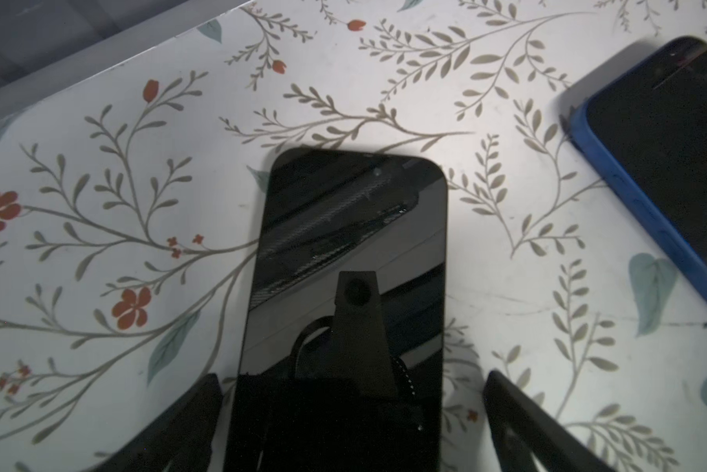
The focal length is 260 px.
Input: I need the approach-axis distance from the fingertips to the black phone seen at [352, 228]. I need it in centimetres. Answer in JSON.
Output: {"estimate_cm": 3.6}
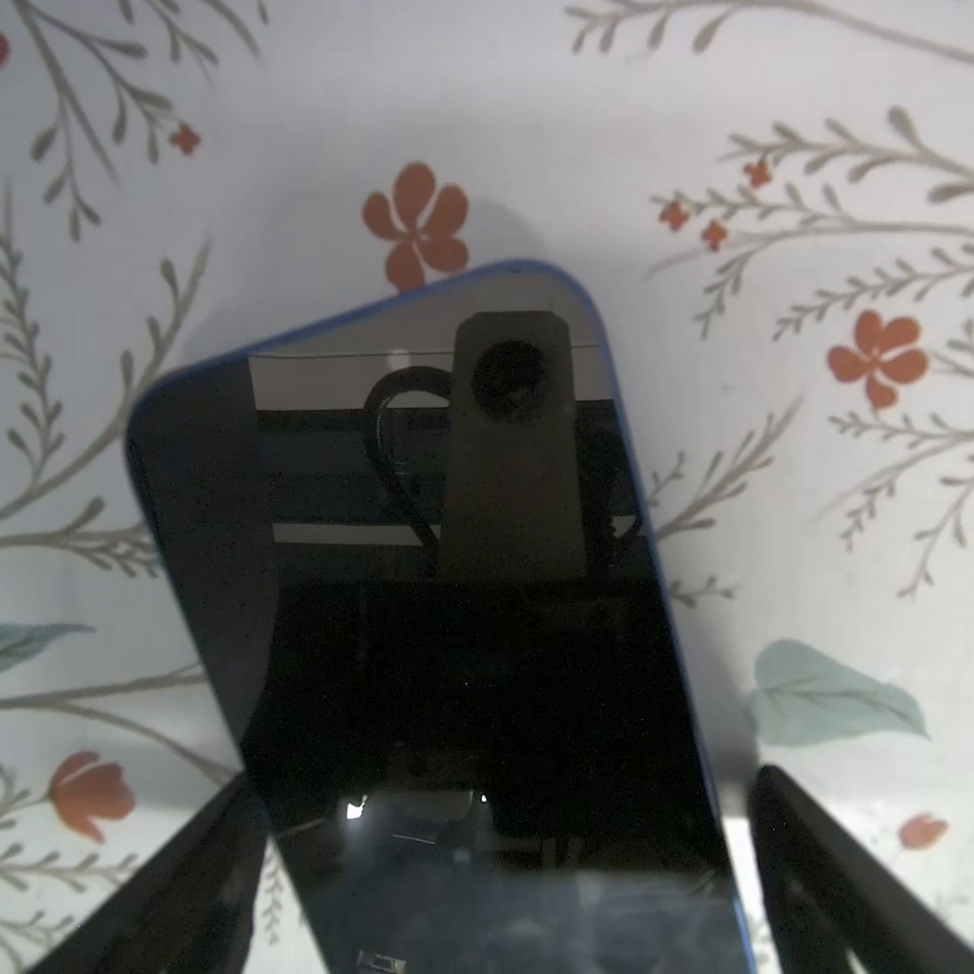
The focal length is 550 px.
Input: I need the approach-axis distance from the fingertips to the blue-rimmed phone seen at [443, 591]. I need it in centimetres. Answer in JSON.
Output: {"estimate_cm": 1.1}
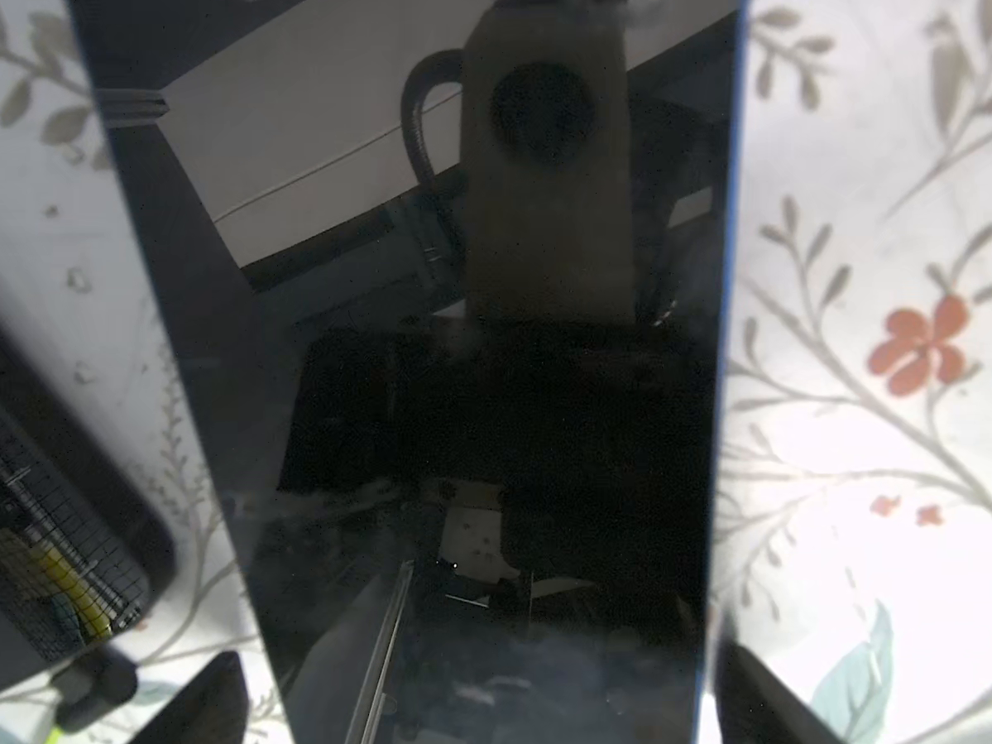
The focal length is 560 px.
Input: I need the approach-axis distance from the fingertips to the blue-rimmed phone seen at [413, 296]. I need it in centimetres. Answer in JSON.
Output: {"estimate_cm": 0.9}
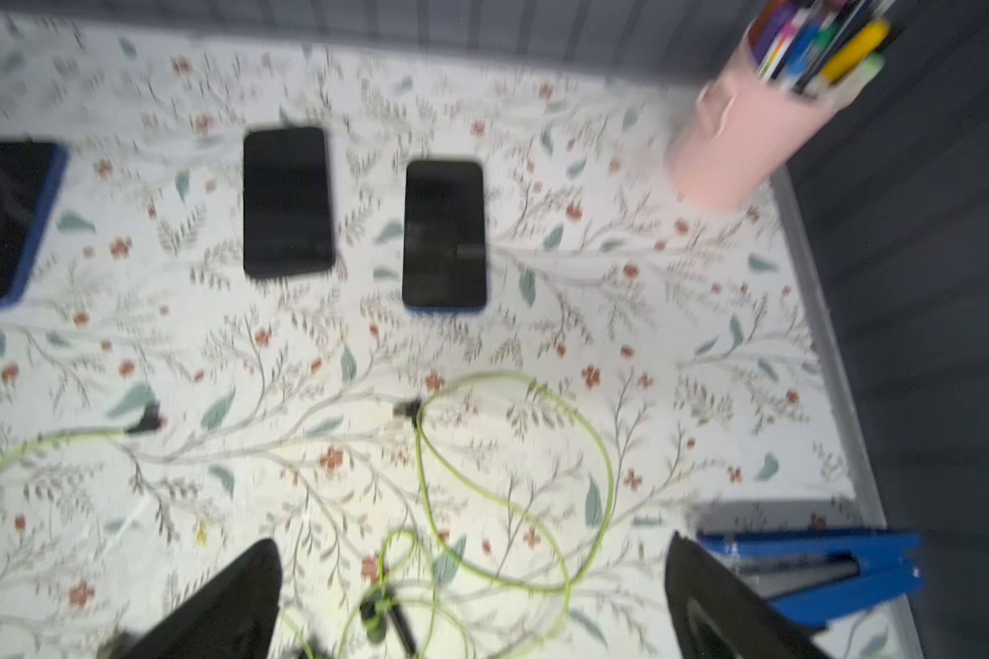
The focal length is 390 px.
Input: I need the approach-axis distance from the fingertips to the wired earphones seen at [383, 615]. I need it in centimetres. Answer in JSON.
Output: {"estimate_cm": 8.9}
